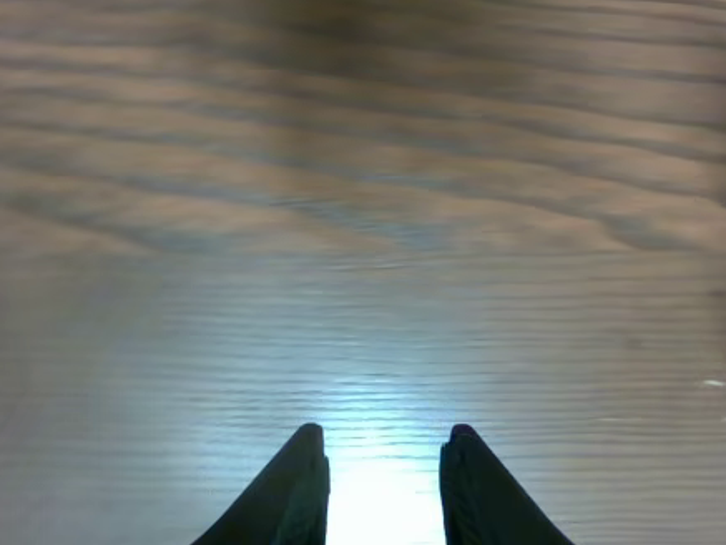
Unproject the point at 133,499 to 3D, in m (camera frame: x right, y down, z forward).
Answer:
(-0.087, 0.086, 0.208)

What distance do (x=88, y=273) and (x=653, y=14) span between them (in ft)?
0.72

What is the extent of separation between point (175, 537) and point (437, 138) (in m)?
0.18

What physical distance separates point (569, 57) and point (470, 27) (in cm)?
3.7

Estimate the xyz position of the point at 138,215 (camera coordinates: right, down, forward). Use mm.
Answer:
(-78, -20, 191)

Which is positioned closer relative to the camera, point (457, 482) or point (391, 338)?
point (457, 482)

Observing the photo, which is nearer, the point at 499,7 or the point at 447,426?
the point at 499,7

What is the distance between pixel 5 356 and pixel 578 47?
233mm

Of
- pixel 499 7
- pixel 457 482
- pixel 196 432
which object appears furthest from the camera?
pixel 196 432

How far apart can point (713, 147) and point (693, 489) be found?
13.7 cm

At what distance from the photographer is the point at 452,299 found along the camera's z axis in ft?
0.65

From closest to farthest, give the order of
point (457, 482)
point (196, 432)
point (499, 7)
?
point (457, 482) < point (499, 7) < point (196, 432)

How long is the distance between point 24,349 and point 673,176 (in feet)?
0.80

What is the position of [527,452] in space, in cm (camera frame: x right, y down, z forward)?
(6.4, 7.1, 21.0)

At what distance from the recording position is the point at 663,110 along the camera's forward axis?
191 mm

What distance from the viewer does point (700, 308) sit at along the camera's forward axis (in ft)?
0.67

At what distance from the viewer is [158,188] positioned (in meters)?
0.19

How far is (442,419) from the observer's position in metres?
0.21

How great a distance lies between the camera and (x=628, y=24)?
0.609 ft

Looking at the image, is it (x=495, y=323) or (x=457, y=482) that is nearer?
(x=457, y=482)

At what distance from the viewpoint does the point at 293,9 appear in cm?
18.1

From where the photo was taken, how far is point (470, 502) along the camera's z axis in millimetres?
68

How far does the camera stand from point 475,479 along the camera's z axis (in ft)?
0.24
